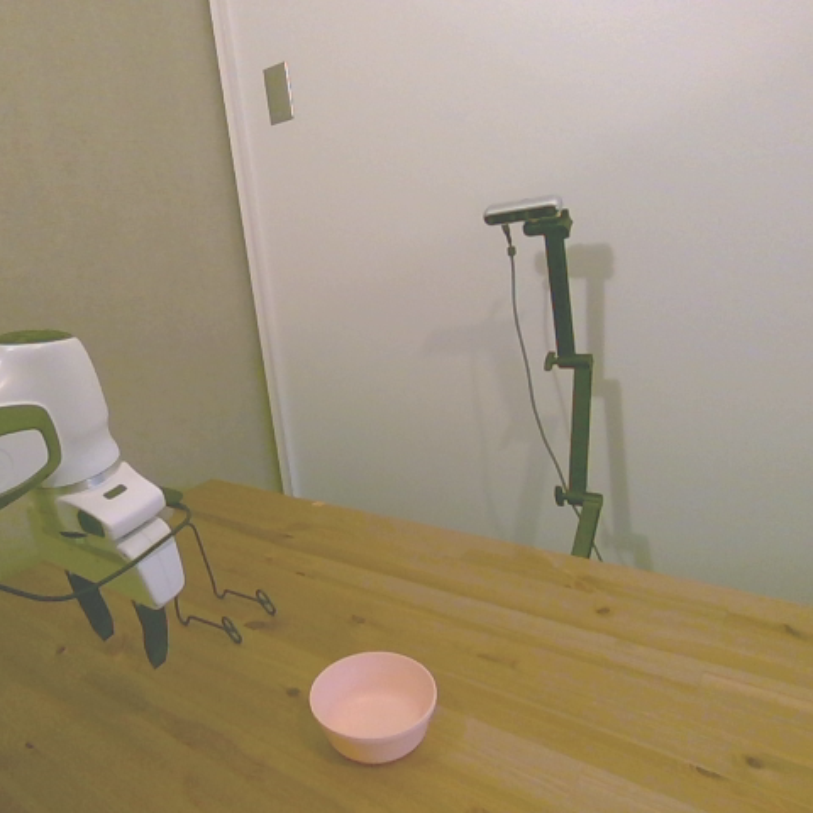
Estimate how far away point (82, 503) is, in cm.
58.6
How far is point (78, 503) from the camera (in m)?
0.584
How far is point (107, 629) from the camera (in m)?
0.726
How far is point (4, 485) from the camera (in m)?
0.521
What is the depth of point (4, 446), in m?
0.517
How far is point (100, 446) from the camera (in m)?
0.602
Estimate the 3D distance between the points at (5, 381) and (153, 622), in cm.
27.3
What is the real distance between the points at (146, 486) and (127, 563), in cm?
7.1
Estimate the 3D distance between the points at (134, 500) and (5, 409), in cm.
13.5
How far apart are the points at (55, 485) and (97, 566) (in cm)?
10.0
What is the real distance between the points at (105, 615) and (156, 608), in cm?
10.8
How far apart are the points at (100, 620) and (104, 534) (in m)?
0.192
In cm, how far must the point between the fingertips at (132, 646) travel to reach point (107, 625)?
4.2
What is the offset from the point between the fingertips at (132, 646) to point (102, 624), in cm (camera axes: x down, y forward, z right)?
-1.8, 1.5, -3.7
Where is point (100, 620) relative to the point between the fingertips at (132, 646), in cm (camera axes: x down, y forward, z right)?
-2.3, 1.3, -3.8
